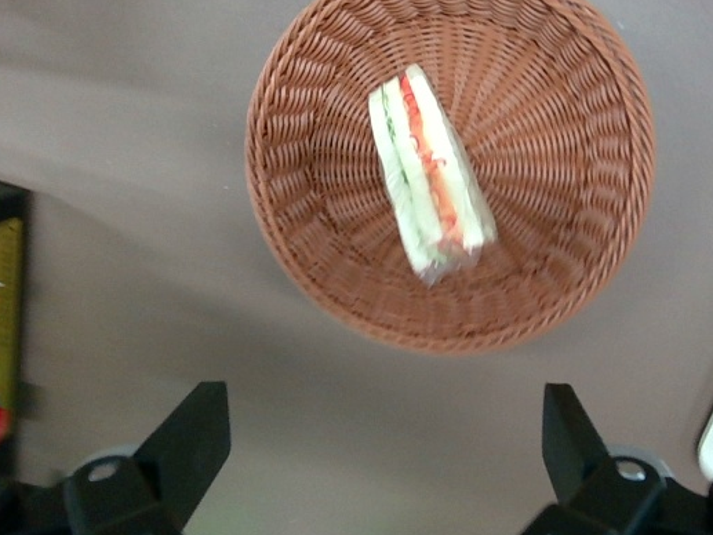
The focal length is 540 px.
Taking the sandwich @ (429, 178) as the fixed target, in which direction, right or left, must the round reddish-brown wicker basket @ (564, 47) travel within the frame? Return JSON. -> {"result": "left"}
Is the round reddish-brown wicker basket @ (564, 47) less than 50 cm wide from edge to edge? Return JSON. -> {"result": true}
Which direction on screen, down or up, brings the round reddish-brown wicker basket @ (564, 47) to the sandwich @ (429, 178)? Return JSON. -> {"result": "down"}
